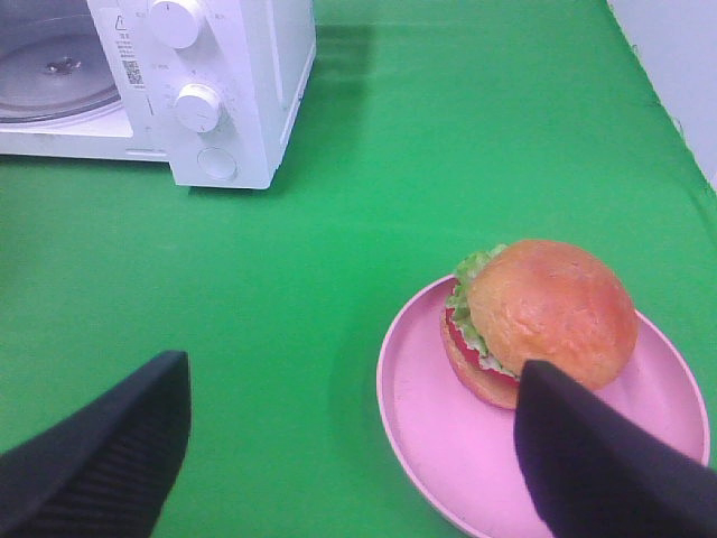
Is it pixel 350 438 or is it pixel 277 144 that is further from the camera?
pixel 277 144

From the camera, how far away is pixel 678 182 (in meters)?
0.545

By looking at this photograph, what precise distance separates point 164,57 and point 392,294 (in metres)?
0.263

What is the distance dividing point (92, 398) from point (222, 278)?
0.435ft

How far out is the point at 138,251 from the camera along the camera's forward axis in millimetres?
505

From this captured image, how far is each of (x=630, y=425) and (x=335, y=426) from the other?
309 mm

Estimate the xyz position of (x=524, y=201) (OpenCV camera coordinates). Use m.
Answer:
(0.158, -0.044, 0.533)

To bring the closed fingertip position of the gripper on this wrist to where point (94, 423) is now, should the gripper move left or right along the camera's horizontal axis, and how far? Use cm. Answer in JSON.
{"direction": "left", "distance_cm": 3.9}

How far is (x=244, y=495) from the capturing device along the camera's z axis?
35.1cm

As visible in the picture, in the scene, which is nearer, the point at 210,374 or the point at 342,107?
the point at 210,374

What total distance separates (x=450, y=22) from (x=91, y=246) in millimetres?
569

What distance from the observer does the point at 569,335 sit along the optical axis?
1.068 ft

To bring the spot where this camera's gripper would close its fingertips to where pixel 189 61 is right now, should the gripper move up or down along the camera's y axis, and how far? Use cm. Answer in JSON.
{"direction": "up", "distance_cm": 18.0}

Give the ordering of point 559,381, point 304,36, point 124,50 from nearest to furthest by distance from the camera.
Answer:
1. point 559,381
2. point 124,50
3. point 304,36

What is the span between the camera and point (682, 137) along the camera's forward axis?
59.2 cm

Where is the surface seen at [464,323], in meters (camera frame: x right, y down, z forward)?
(0.069, 0.049, 0.363)

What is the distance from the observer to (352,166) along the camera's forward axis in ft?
1.903

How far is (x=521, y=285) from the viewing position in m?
0.340

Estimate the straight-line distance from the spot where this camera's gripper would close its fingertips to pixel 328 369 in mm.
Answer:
297

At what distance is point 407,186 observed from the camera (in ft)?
1.818

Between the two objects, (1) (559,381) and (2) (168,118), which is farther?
(2) (168,118)

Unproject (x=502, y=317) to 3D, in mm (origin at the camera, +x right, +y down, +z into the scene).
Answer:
(86, 42, 337)

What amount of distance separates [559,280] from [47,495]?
31.4cm

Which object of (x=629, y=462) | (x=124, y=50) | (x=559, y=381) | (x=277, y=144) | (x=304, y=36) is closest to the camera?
(x=629, y=462)

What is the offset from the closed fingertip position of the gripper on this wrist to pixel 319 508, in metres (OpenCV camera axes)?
(-0.024, 0.127, 0.223)

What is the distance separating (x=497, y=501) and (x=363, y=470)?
0.083m

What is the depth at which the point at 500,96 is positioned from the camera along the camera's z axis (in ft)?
2.172
